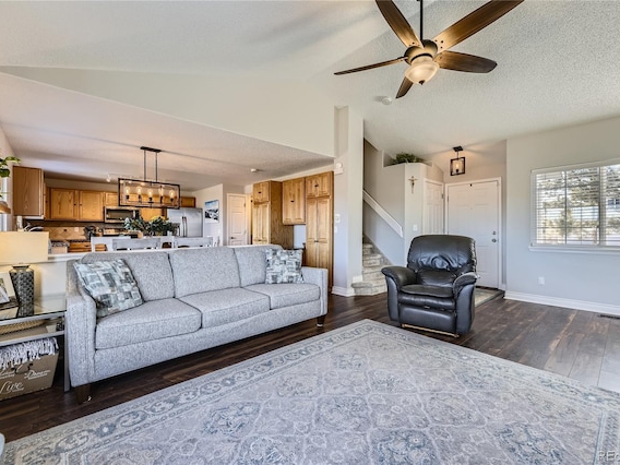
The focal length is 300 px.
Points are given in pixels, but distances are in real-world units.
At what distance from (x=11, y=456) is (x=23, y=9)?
8.37 feet

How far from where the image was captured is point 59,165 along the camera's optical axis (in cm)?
569

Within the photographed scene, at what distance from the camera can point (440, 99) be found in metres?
4.36

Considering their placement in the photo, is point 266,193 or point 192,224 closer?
point 266,193

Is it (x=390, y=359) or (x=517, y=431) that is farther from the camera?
(x=390, y=359)

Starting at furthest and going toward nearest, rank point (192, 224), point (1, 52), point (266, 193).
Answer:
point (192, 224)
point (266, 193)
point (1, 52)

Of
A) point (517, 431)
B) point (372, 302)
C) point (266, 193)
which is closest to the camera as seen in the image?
point (517, 431)

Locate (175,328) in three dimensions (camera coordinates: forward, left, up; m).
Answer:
(2.42, 1.08, -0.77)

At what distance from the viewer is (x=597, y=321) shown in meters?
3.55

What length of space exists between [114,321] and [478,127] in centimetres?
544

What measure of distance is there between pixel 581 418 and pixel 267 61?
4179 millimetres

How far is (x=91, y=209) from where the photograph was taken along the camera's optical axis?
297 inches

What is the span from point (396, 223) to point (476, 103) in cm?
250

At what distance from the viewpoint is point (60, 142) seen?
422cm

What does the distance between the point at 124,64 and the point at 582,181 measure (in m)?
5.85

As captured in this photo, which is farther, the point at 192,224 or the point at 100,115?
the point at 192,224

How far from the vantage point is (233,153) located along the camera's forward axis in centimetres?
475

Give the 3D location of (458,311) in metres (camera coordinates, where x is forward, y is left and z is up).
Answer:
(2.97, -1.52, -0.81)

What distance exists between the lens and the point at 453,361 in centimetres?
250

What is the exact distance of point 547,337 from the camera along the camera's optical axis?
306cm

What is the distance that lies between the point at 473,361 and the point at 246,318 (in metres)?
2.06

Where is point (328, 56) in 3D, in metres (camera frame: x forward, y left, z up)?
(3.67, -0.23, 2.19)

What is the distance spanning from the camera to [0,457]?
0.94 meters
